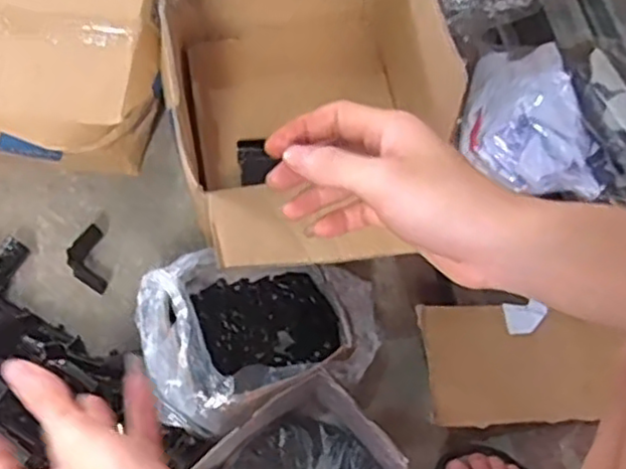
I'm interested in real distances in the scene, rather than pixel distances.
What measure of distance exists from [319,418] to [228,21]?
55.2cm

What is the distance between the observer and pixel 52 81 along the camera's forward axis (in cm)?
86.9

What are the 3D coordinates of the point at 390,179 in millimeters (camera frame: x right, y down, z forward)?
(39, -27, 379)

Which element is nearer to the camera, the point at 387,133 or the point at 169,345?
the point at 387,133

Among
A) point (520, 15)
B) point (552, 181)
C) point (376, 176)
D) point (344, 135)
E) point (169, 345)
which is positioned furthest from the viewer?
point (520, 15)

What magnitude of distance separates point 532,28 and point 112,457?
869mm

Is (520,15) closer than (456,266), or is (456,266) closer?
(456,266)

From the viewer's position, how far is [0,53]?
34.57 inches

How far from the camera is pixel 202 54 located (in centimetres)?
102.6

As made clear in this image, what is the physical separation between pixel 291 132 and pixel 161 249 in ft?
1.71

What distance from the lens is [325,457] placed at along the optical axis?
0.78 meters

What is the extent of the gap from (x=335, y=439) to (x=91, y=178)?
474 millimetres

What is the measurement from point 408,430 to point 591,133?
40.3 centimetres

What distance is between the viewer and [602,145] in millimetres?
875

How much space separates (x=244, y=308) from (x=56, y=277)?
0.807 ft

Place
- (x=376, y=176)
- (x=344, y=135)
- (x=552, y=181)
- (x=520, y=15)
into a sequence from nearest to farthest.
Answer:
(x=376, y=176) → (x=344, y=135) → (x=552, y=181) → (x=520, y=15)

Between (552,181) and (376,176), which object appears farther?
(552,181)

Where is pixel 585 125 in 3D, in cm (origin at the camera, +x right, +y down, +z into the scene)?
(30.7, -11.9, 86.6)

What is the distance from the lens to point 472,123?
2.966ft

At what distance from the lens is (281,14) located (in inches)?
39.73

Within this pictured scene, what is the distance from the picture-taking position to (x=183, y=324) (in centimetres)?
73.3

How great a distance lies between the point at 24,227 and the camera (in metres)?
0.90

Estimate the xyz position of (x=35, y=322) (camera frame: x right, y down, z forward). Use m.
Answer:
(-0.336, 0.106, 0.825)
